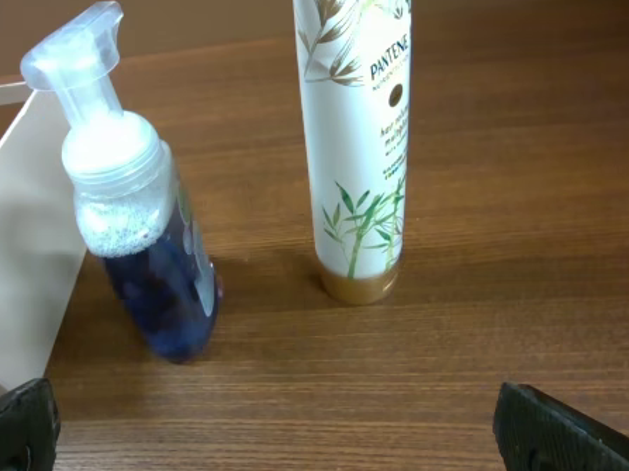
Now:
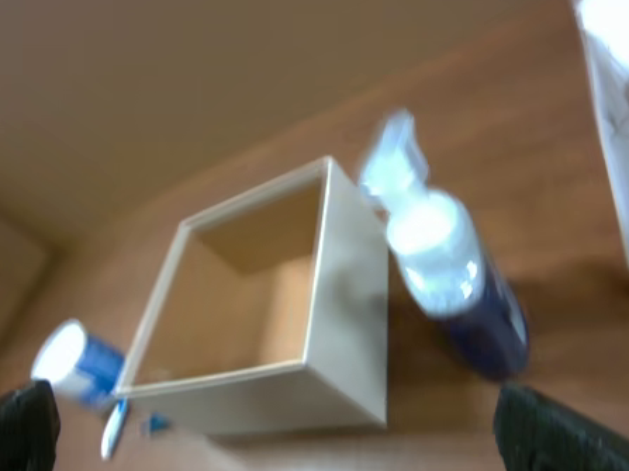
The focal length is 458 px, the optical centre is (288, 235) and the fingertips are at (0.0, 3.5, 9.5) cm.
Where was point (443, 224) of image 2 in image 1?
[131, 146]
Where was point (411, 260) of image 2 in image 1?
[85, 186]
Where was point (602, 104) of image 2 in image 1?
[300, 20]
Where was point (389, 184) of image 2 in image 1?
[64, 67]
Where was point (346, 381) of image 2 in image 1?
out of view
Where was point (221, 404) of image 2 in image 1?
out of view
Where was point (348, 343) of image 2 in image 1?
out of view
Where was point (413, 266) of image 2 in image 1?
[86, 193]
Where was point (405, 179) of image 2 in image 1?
[91, 71]
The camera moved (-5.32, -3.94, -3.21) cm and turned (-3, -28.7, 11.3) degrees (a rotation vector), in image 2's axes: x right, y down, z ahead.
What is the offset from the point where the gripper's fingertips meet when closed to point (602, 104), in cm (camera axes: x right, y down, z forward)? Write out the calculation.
In image 1: (300, 20)
Lens distortion: small
Corrected for the turn = (300, 20) rotated by (3, 28.7, -11.3) degrees = (500, -64)
Disparity in y = -64 - 104 = -168 px
Pixels from centre = -64 - 235 = -299 px
Depth = (focal length * move down - pixels from centre * move ahead) / disparity = (458 * (-3.94) - (-299) * (-3.21)) / (-168) = (-1804.52 - 959.79) / (-168) = -2764.31 / (-168) = 16.5 cm
Right of the camera ≈ 11.5 cm
Down from the camera ≈ -4.8 cm
From the fingertips = (right, down, depth) - fingertips = (11.5, -4.8, 16.5) - (0.0, 3.5, 9.5) = (11.5, -8.3, 7.0) cm
Between the fingers? no
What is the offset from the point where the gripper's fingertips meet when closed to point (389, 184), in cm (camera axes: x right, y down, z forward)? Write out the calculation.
In image 1: (64, 67)
Lens distortion: small
Corrected for the turn = (64, 67) rotated by (3, 28.7, -11.3) degrees = (279, 82)
Disparity in x = 279 - 389 = -110 px
Pixels from centre = 279 - 288 = -9 px
Depth = (focal length * move right - pixels from centre * move ahead) / disparity = (458 * (-5.32) - (-9) * (-3.21)) / (-110) = (-2436.56 - 28.89) / (-110) = -2465.45 / (-110) = 22.4 cm
Right of the camera = (x - centre x) * depth / focal length = (389 - 288) * 22.4 / 458 = 4.9 cm
Down from the camera = (y - centre y) * depth / focal length = (184 - 235) * 22.4 / 458 = -2.5 cm
From the fingertips = (right, down, depth) - fingertips = (4.9, -2.5, 22.4) - (0.0, 3.5, 9.5) = (4.9, -6.0, 12.9) cm
Between the fingers? no
